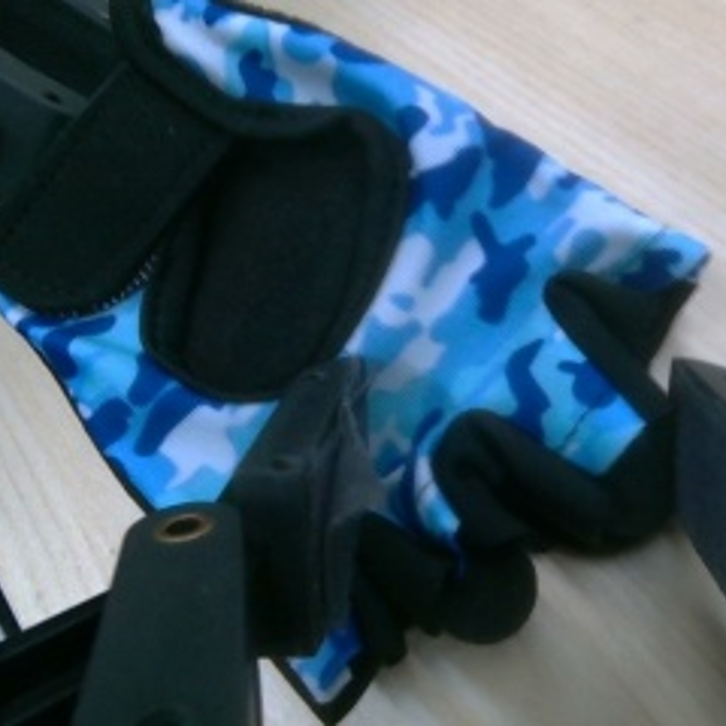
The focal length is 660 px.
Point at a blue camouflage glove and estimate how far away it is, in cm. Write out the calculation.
Position in the image: (279, 216)
Edge pixels: (35, 173), (615, 546)
Size in the image = sqrt((615 - 35)**2 + (546 - 173)**2) = 690 px
Real size ~ 11.3 cm
Distance from the camera = focal length * real size / size in the image = 660 * 11.3 / 690 = 10.8 cm
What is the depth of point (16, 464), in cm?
13.2
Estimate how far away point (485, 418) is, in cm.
10.2
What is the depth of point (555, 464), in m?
0.100
